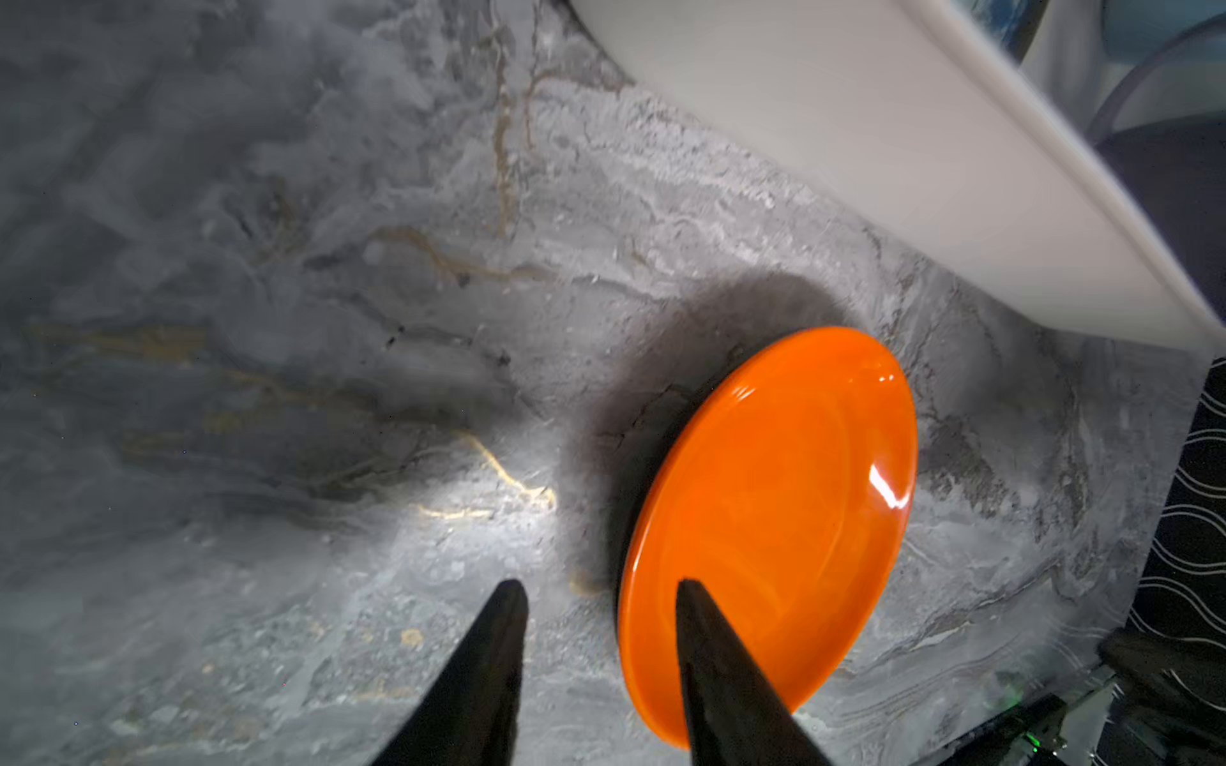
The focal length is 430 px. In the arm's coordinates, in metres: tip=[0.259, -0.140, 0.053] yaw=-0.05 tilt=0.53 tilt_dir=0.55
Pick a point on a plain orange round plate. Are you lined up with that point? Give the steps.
Plain orange round plate: at (776, 506)
Going straight down, the gripper lands at: (535, 508)
Error right in the image ≈ 0.103 m
Error up in the image ≈ -0.022 m
Image right, in the arm's axes = (cos(yaw), sin(yaw)) = (cos(-0.05), sin(-0.05)) = (0.999, -0.050)
Image up, in the arm's axes = (-sin(yaw), cos(yaw)) = (0.050, 0.999)
Move = error right · image right + error up · image up = 0.103 · (0.999, -0.050) + (-0.022) · (0.050, 0.999) = (0.102, -0.027) m
Target = tip + move = (0.259, -0.140) + (0.102, -0.027) = (0.361, -0.167) m
Distance to move = √(0.102² + (-0.027)²) = 0.106 m
Lined up (within 0.02 m)? 0.106 ≥ 0.02, so no
